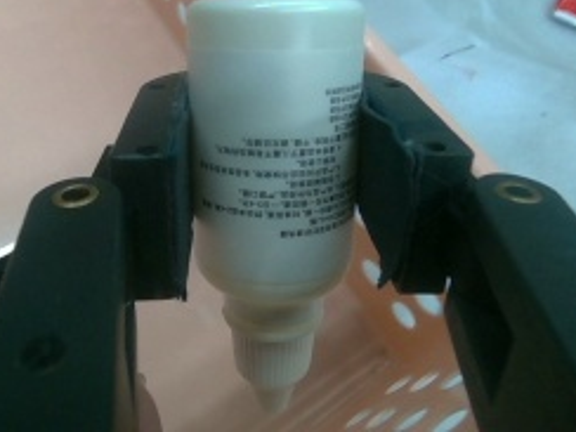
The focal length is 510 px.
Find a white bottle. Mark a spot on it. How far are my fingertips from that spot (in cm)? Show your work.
Where the fingertips would meet: at (266, 127), depth ≈ 10.8 cm
White bottle: at (275, 60), depth ≈ 8.7 cm
Ahead = object depth - fingertip depth = 8.7 - 10.8 = -2.1 cm
Right of the fingertips ≈ 0.1 cm
Down from the fingertips ≈ -1.0 cm
Total distance = sqrt(ahead^2 + right^2 + down^2) = sqrt((-2.1)^2 + 0.1^2 + (-1.0)^2) = 2.3 cm
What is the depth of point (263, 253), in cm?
9.6
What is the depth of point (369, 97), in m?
0.099
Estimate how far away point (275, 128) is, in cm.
9.0
